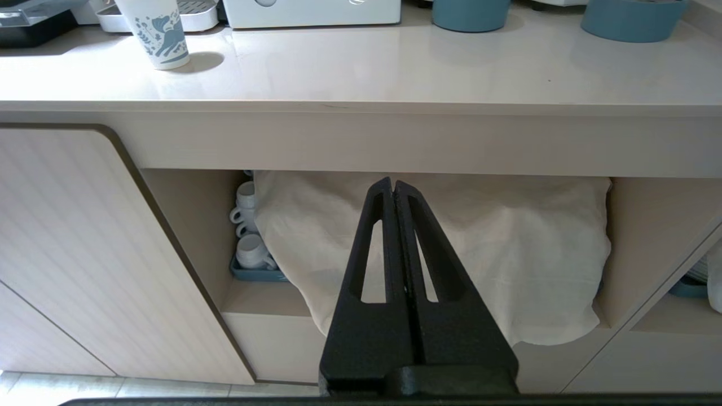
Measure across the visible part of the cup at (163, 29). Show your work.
Actual size ≈ 5.9 cm
Endpoints: (134, 36), (181, 26)
Apparent size = √((181 − 134)² + (36 − 26)²) = 48 px
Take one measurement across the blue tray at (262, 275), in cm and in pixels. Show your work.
Actual size ≈ 12.1 cm
Endpoints: (230, 265), (280, 281)
Apparent size = √((280 − 230)² + (281 − 265)²) = 52 px
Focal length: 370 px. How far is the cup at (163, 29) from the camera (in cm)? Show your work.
Depth = focal length × actual size ÷ apparent size = 370 × 5.9 ÷ 48 = 45.5 cm
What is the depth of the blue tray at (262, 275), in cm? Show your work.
Depth = focal length × actual size ÷ apparent size = 370 × 12.1 ÷ 52 = 86.1 cm
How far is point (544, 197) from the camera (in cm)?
71.5
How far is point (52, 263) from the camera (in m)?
0.71
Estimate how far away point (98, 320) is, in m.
0.85
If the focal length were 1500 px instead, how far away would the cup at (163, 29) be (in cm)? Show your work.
Depth = focal length × actual size ÷ apparent size = 1500 × 5.9 ÷ 48 = 184.4 cm
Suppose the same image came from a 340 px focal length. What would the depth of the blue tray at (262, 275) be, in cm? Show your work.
Depth = focal length × actual size ÷ apparent size = 340 × 12.1 ÷ 52 = 79.1 cm
